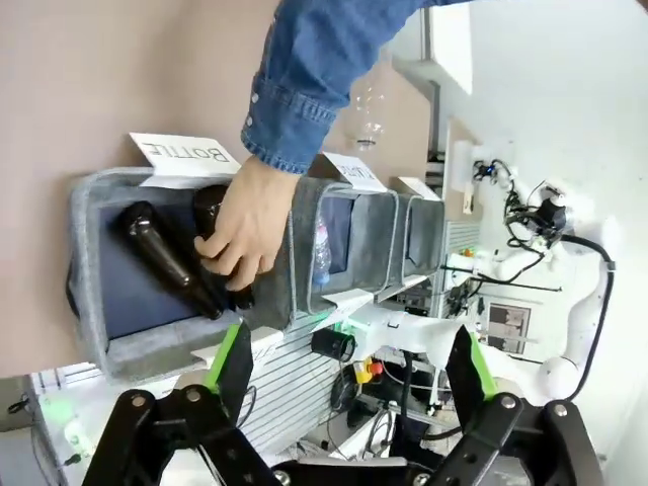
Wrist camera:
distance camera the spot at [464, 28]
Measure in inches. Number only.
58.1

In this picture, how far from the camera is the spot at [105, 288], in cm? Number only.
38.3

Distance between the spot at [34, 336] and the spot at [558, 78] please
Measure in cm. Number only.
381.6

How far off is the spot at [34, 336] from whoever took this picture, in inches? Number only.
12.3

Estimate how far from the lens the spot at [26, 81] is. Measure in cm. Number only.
26.4

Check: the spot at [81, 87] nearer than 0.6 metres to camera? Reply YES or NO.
YES

